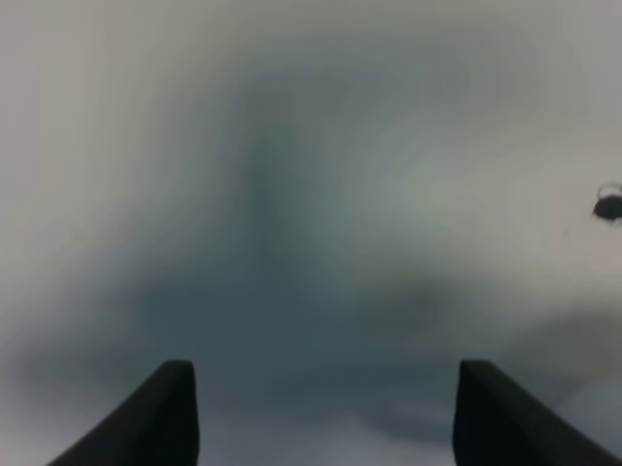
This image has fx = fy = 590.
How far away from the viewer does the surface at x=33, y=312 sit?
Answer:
18cm
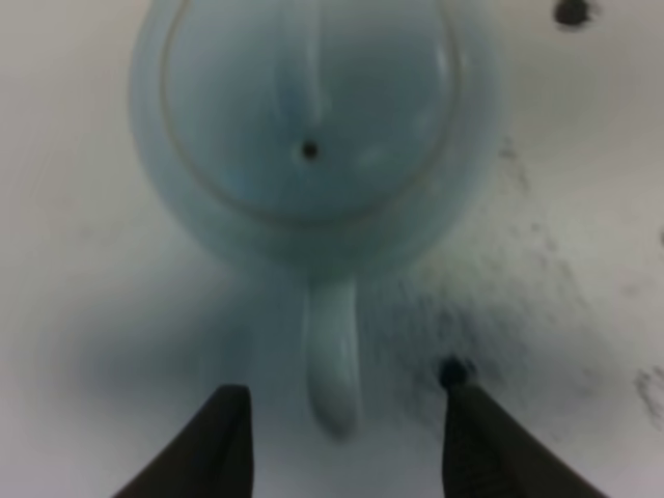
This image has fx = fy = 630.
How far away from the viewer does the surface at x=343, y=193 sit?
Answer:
18cm
